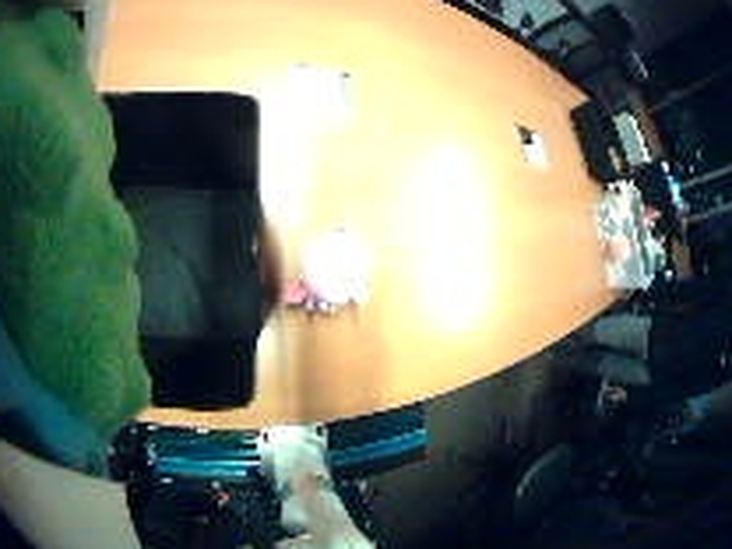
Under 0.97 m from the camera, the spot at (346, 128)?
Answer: yes
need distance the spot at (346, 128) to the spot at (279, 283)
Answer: 366 mm
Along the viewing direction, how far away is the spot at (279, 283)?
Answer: 476 mm
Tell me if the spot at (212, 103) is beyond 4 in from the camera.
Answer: yes
